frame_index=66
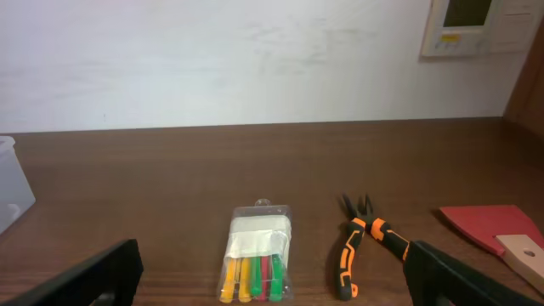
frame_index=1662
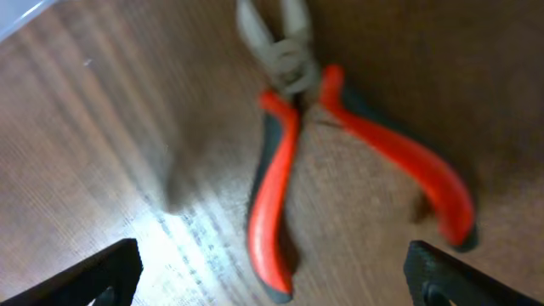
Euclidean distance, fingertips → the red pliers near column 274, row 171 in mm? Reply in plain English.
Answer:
The gap between the jaw tips and the red pliers near column 274, row 171 is about 28 mm.
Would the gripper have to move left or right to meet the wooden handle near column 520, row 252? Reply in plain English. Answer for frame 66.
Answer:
For alignment with the wooden handle near column 520, row 252, the direction of travel is right.
